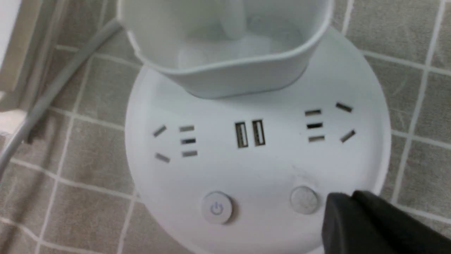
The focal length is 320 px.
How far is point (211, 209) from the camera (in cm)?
15.5
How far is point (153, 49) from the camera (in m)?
0.13
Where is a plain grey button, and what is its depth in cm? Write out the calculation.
Pixel: (216, 204)
Edges: (216, 191), (216, 224)
Span in the image = 224 - 191 = 33 px
Real span ≈ 1.6 cm
Distance from the camera = focal length * real span / span in the image = 320 * 1.6 / 33 = 15.5 cm
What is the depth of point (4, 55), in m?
0.17
